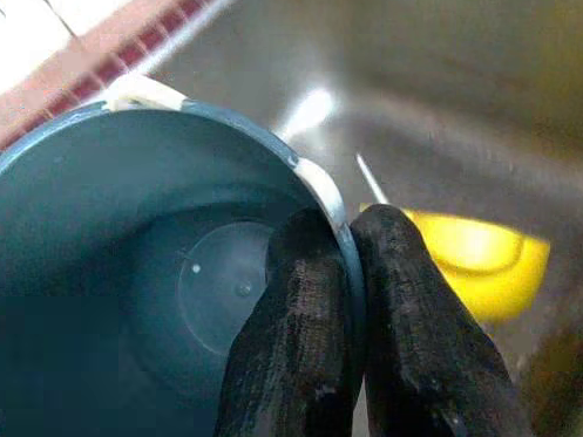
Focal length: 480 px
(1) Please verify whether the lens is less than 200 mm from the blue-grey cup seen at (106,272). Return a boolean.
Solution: true
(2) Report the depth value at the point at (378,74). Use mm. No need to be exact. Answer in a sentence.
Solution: The distance from the camera to the point at (378,74) is 389 mm.
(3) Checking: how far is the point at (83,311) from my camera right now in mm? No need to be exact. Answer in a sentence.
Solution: The depth of the point at (83,311) is 130 mm.
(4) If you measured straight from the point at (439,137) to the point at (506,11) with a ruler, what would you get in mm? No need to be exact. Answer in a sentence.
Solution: The distance from the point at (439,137) to the point at (506,11) is 122 mm.
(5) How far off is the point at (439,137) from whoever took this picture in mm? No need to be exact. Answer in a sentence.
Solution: From where the picture was taken, the point at (439,137) is about 380 mm away.
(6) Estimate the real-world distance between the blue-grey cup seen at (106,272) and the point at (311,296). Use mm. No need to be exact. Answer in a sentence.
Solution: The distance separating the blue-grey cup seen at (106,272) and the point at (311,296) is roughly 91 mm.
